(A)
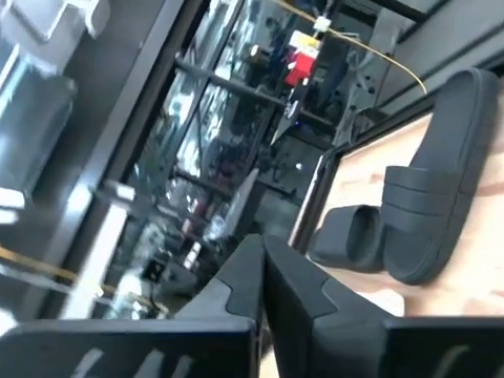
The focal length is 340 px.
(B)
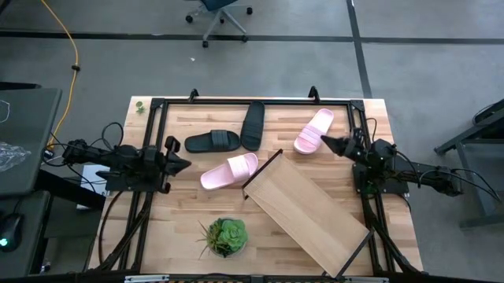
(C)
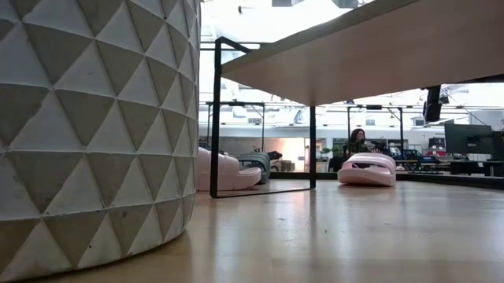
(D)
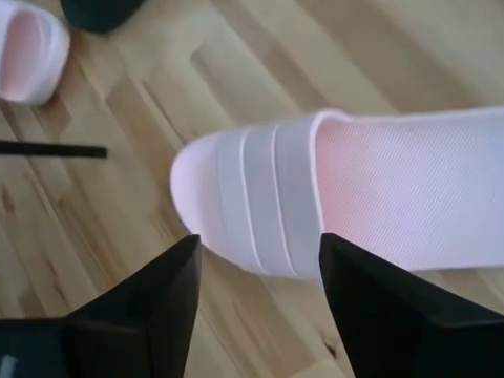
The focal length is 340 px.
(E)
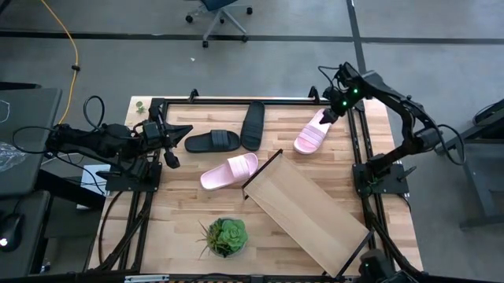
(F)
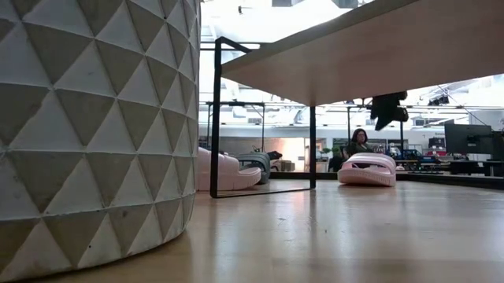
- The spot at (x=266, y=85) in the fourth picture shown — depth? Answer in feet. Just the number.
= 0.8
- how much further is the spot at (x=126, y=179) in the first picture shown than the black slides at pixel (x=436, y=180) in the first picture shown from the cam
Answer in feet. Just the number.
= 11.2
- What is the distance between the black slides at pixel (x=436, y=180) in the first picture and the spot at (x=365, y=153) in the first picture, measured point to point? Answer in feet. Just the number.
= 1.1
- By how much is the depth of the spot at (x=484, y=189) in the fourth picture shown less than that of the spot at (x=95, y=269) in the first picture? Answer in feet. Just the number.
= 10.0
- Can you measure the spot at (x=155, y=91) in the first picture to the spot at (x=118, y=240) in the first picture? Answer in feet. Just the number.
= 5.5
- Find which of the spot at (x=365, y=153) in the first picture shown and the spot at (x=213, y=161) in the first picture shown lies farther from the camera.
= spot at (x=213, y=161) in the first picture shown
